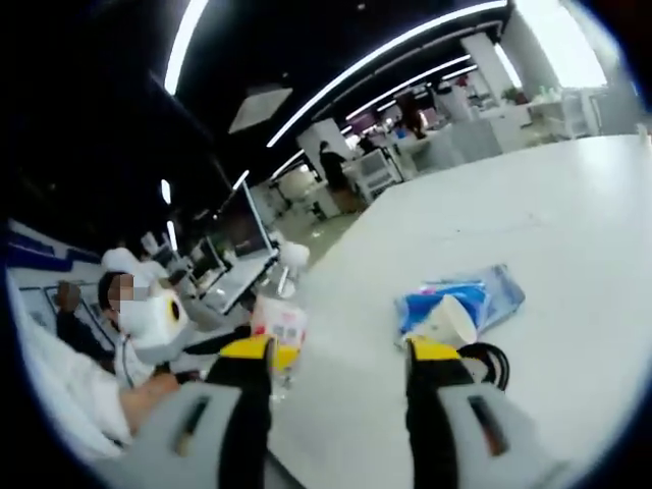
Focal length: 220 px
Give the depth of the point at <465, 85> relative to the camera.
Answer:
It's about 323.6cm away.
Find the distance between the point at <272, 189> and the camera.
Answer:
550.2cm.
Not the pixel distance, the real one: how far is the point at <281, 165> from the point at <469, 142>?
Answer:
~525.0cm
What's the z-distance of the point at <452, 280> from the camera?
Answer:
Approximately 33.5cm.
what is distance of the point at <281, 165> to the camera
Answer:
I'd say 544.8cm.
